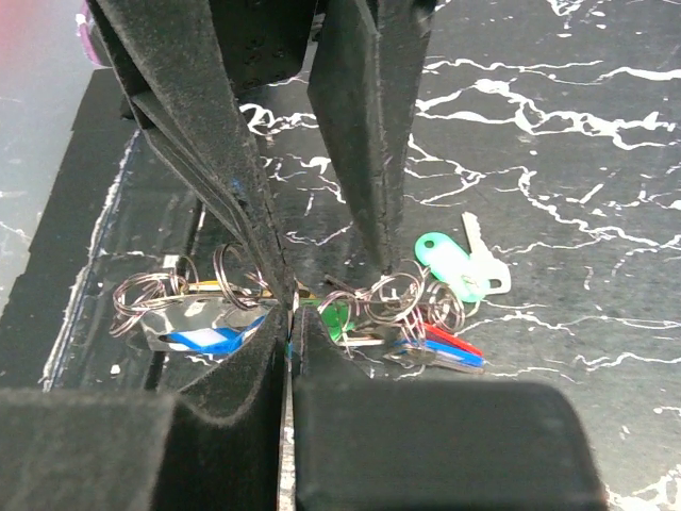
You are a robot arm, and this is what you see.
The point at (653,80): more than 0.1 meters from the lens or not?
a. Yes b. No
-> a.
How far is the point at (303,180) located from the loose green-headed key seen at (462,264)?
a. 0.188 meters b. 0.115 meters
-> b.
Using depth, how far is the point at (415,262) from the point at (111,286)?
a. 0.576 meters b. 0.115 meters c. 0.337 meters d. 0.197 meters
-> d.
